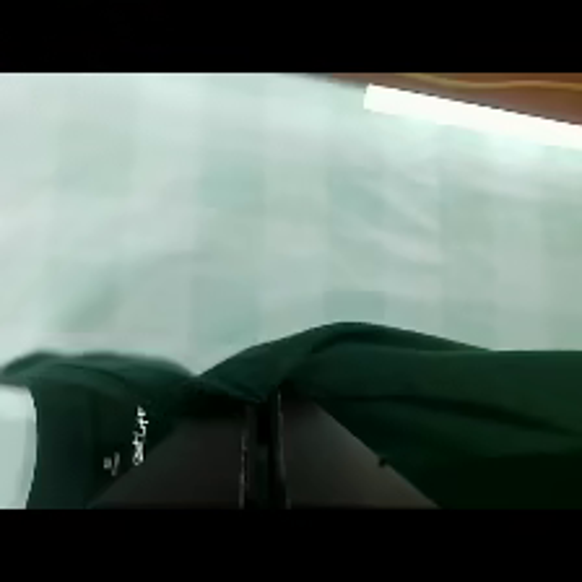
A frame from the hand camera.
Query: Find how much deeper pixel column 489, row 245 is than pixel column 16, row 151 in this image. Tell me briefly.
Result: Pixel column 489, row 245 sits 69 millimetres further back.
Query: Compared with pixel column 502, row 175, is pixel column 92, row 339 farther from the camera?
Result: no
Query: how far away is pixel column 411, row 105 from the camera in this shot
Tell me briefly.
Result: Around 411 millimetres.
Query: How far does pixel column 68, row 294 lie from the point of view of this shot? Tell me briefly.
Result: About 331 millimetres from the camera.
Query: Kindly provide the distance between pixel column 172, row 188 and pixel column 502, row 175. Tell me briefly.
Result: roughly 223 millimetres
